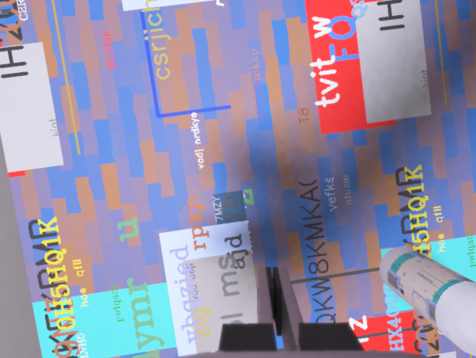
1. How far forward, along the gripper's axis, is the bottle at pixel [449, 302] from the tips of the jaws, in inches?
About 2.3 in
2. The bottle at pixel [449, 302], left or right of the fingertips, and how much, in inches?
Right 5.3 in
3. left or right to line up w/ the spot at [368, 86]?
Right
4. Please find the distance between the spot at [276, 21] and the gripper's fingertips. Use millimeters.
About 250 mm
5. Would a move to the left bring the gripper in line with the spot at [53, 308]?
Yes
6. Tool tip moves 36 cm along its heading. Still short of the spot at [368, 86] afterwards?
No
